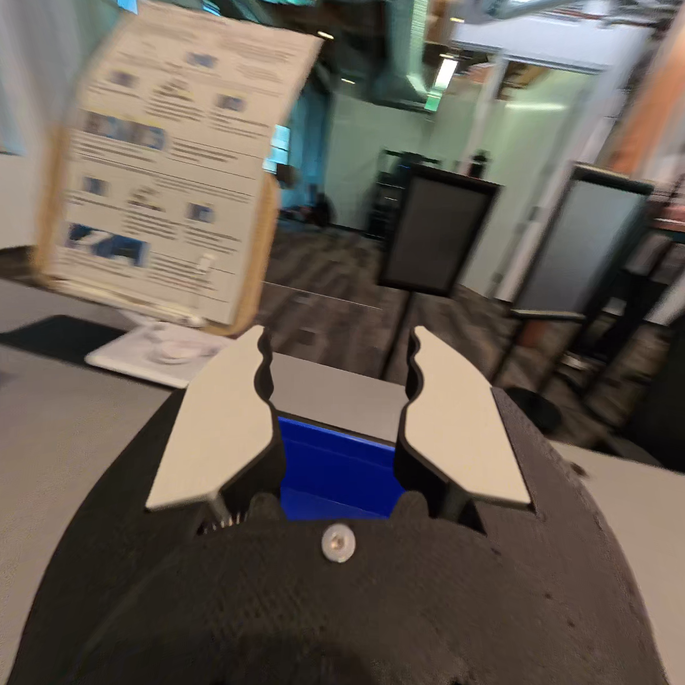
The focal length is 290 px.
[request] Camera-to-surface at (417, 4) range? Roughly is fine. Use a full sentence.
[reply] The surface at (417, 4) appears at a camera distance of 3.1 meters.
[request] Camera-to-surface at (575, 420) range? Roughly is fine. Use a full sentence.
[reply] The surface at (575, 420) appears at a camera distance of 1.8 meters.
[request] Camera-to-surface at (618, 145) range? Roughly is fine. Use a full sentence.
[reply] The surface at (618, 145) appears at a camera distance of 2.0 meters.
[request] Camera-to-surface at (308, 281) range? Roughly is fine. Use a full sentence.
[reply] The surface at (308, 281) appears at a camera distance of 3.3 meters.
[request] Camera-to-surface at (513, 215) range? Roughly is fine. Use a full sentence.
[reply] The surface at (513, 215) appears at a camera distance of 3.6 meters.
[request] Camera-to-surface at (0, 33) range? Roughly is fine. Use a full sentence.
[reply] The surface at (0, 33) appears at a camera distance of 2.1 meters.
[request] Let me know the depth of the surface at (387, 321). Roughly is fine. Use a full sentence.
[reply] The surface at (387, 321) lies at roughly 2.7 meters from the camera.
